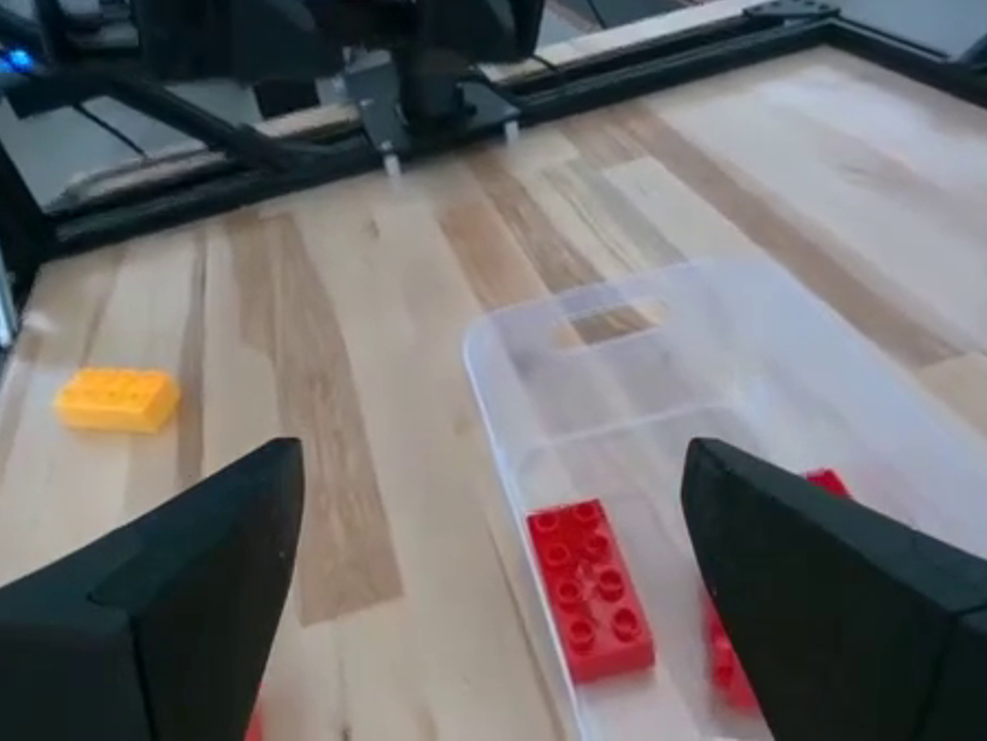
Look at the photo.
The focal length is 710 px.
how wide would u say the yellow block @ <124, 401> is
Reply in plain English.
It measures about 3.5 cm.

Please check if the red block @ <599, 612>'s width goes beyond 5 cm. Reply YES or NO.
NO

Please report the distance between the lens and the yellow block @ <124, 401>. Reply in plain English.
40.4 cm or so.

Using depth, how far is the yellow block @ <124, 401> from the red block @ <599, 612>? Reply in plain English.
About 28.5 cm, straight-line.

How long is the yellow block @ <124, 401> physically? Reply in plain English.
Estimated 7.2 cm.

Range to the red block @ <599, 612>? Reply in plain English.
About 25.7 cm from the camera.

